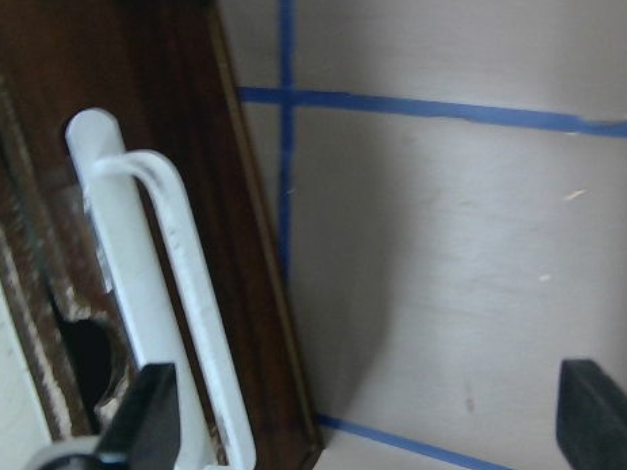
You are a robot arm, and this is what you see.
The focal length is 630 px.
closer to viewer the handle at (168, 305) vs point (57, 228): Point (57, 228).
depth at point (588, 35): 12.8 inches.
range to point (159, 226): 11.8 inches.
